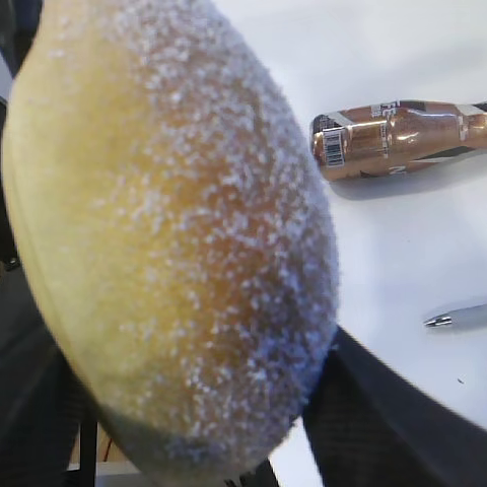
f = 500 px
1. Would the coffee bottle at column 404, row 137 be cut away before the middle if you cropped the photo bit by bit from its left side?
no
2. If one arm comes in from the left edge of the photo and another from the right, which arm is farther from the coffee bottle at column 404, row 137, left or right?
left
